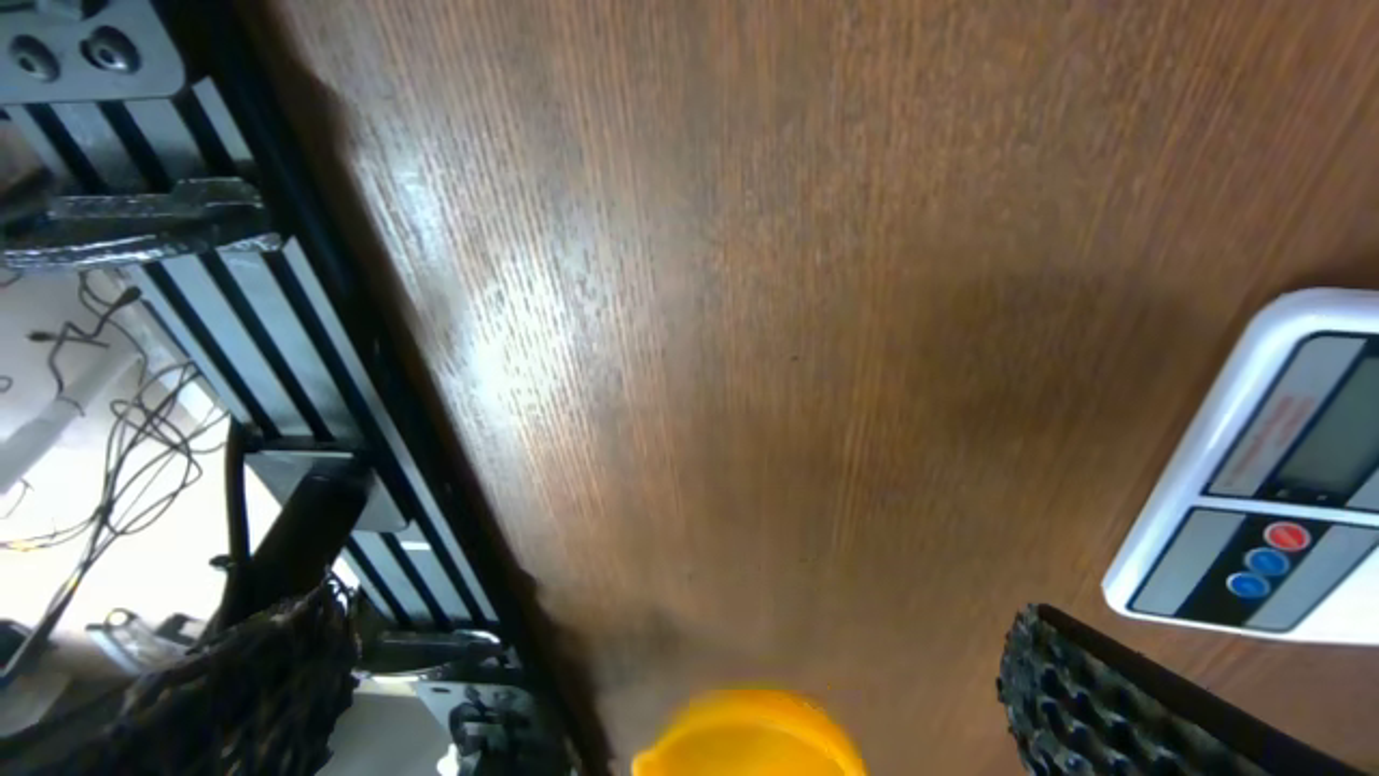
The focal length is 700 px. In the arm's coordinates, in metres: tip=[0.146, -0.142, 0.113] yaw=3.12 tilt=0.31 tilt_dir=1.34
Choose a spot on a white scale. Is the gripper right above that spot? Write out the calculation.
White scale: at (1246, 559)
Going straight down, the gripper lands at: (721, 191)
Gap right in the image ≈ 0.188 m
Gap up in the image ≈ -0.118 m
Image right, in the arm's axes = (cos(yaw), sin(yaw)) = (cos(3.12), sin(3.12)) = (-1.000, 0.022)
Image up, in the arm's axes = (-sin(yaw), cos(yaw)) = (-0.022, -1.000)
Move = gap right * image right + gap up * image up = 0.188 * (-1.000, 0.022) + (-0.118) * (-0.022, -1.000) = (-0.185, 0.122) m
New position = tip + move = (0.146, -0.142) + (-0.185, 0.122) = (-0.039, -0.020) m
Length of the move = sqrt((-0.185)^2 + 0.122^2) = 0.222 m
Lined up (within 0.02 m)? 0.222 >= 0.02, so no
